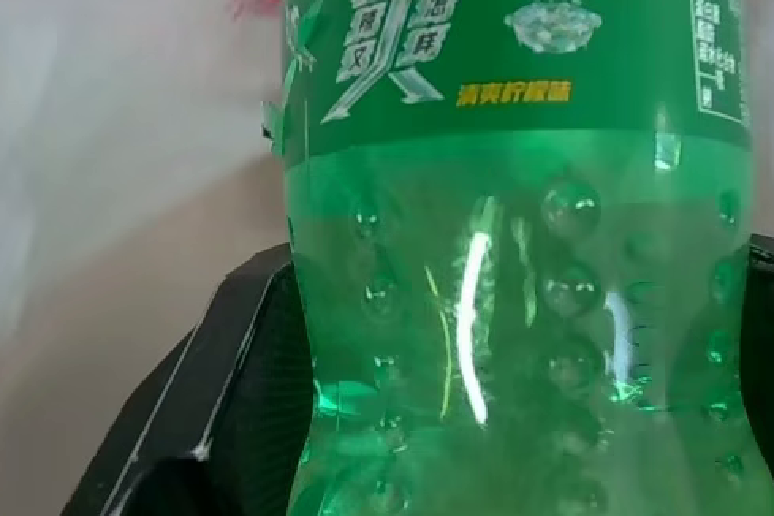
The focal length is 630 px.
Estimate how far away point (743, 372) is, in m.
0.084
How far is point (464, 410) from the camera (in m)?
0.074
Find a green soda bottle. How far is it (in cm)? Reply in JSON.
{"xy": [513, 122], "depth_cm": 6.7}
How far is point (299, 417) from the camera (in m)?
0.078
